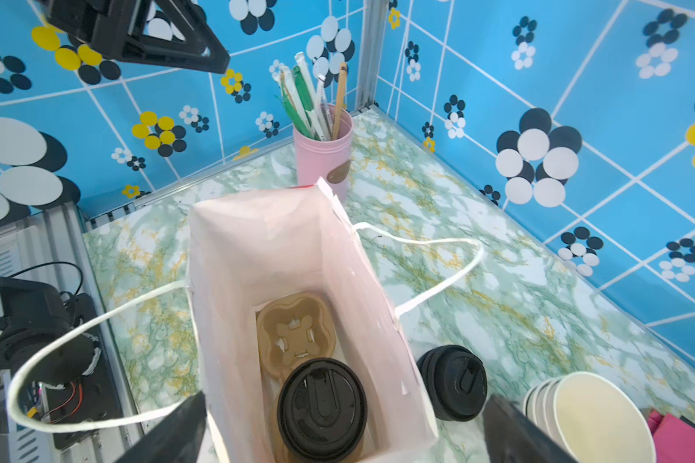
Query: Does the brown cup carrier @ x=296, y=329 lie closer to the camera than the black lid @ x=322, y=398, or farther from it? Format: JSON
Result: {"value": "farther"}
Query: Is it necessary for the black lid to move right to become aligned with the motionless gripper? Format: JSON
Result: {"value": true}
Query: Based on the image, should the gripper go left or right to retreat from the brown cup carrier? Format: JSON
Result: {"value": "right"}
